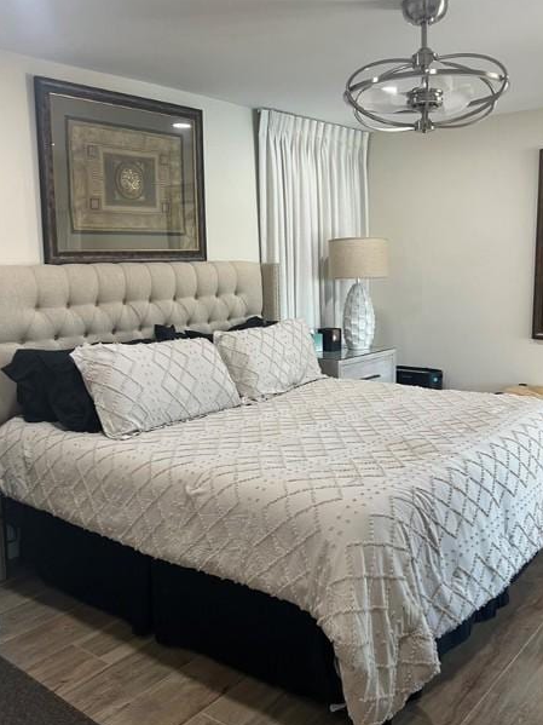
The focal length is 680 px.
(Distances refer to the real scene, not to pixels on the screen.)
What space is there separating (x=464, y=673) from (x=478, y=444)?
2.59ft

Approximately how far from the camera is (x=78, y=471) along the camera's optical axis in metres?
2.64

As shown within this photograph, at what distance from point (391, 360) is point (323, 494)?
115 inches

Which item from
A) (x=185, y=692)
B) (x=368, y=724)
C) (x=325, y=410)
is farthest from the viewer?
(x=325, y=410)

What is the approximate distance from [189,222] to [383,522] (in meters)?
2.55

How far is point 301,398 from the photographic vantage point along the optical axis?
3.46 meters

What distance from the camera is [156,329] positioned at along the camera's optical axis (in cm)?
363

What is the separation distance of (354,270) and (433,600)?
2.99m

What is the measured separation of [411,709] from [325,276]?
3.43m

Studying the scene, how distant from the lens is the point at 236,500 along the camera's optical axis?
2161mm

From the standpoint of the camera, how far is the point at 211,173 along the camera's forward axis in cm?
417

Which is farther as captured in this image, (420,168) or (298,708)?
(420,168)

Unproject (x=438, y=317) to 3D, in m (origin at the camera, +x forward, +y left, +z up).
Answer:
(5.18, -1.29, 0.35)

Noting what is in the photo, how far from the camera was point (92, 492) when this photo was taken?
2575mm

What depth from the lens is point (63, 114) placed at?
3.32m

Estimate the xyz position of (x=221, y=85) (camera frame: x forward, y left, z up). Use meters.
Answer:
(3.80, 0.28, 1.57)

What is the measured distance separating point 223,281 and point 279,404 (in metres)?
1.07

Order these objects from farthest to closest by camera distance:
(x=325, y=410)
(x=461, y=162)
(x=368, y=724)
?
(x=461, y=162), (x=325, y=410), (x=368, y=724)

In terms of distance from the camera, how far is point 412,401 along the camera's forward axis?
332 cm

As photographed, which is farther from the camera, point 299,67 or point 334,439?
point 299,67

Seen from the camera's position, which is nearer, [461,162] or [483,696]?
[483,696]

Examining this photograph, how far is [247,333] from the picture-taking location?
144 inches

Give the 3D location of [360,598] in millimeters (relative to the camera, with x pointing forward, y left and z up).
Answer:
(1859, -245, -643)
